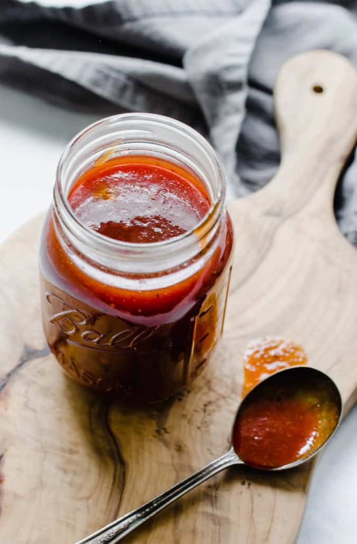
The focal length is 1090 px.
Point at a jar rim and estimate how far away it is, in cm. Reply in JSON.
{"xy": [133, 246], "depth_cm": 41.8}
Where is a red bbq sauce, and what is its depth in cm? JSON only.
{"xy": [135, 316], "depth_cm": 44.0}
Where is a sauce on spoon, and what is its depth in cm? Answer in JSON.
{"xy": [284, 421], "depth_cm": 50.6}
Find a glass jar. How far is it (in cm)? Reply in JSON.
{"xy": [135, 283], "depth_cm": 43.6}
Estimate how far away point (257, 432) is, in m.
0.501
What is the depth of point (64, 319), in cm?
46.4
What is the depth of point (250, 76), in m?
0.655
